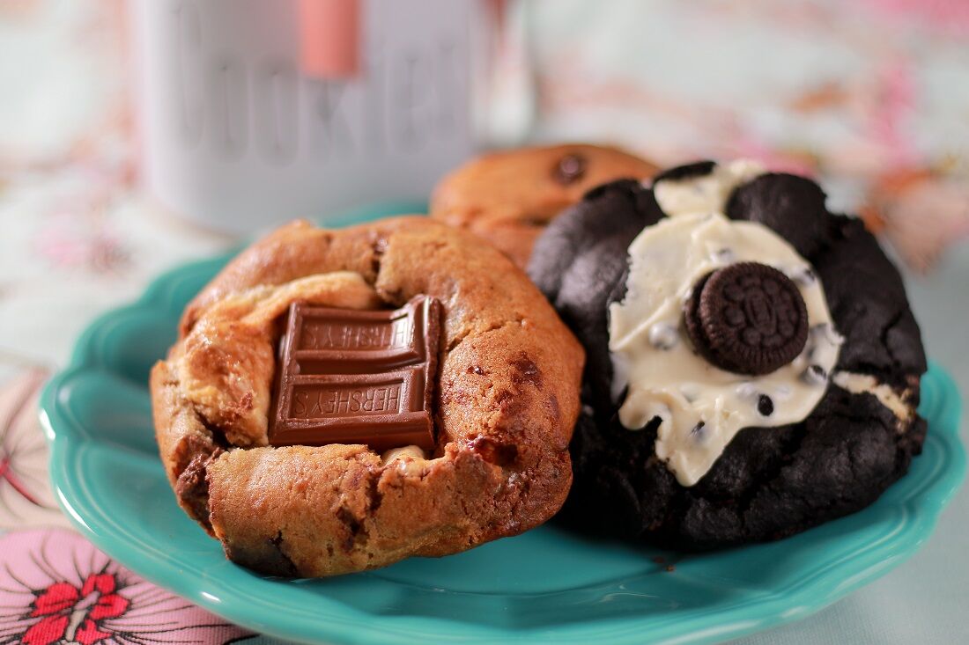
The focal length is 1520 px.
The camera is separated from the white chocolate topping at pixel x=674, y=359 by 360 mm.
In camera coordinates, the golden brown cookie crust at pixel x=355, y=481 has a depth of 324 mm.
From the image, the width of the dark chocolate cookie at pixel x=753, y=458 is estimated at 102 mm.
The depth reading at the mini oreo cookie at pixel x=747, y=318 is 355 mm.
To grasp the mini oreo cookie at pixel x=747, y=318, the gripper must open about 29 mm.
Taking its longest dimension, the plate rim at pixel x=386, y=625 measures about 183 mm.
